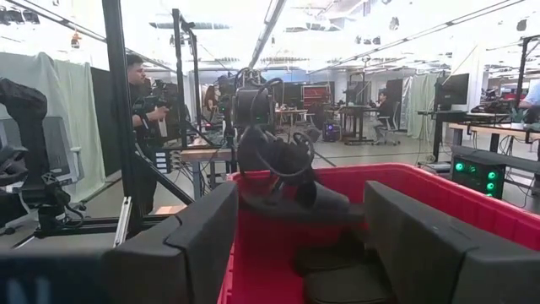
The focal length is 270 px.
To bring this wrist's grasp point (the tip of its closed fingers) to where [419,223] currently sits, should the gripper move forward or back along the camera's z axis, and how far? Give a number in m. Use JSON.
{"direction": "back", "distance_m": 0.037}

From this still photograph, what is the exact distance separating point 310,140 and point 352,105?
556.3 cm

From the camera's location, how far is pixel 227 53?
200.81 inches

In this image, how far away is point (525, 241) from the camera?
368 mm

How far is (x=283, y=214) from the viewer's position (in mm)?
542

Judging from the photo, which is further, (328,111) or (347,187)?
(328,111)

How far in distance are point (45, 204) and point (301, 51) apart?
5367mm

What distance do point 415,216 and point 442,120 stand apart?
418.7 centimetres

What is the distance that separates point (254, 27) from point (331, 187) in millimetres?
4908

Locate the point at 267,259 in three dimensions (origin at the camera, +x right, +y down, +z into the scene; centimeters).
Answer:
(-0.4, 23.8, 60.1)

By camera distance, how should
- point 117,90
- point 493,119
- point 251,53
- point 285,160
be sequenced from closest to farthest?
point 285,160 → point 117,90 → point 493,119 → point 251,53

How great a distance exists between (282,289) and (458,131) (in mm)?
3852

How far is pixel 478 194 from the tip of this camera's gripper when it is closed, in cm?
47.3

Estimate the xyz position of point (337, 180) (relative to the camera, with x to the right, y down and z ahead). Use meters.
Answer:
(0.166, 0.071, 0.664)

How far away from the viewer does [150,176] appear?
88.6 cm

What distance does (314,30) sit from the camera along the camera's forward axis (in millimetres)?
5468

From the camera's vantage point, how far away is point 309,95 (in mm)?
5745

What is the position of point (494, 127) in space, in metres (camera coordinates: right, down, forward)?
(2.335, -0.241, 2.827)

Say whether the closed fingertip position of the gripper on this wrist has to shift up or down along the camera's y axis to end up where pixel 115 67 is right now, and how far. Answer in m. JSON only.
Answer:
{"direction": "up", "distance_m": 0.250}

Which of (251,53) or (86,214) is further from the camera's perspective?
(251,53)

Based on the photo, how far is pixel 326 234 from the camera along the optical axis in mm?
627

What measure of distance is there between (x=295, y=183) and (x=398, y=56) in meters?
5.645

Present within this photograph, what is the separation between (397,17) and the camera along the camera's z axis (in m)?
5.181

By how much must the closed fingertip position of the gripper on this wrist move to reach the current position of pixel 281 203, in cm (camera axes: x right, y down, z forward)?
(1.5, 8.7, 43.9)

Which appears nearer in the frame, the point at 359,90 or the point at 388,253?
the point at 388,253

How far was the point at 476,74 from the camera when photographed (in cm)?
347.3

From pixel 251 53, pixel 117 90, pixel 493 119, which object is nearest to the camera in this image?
pixel 117 90
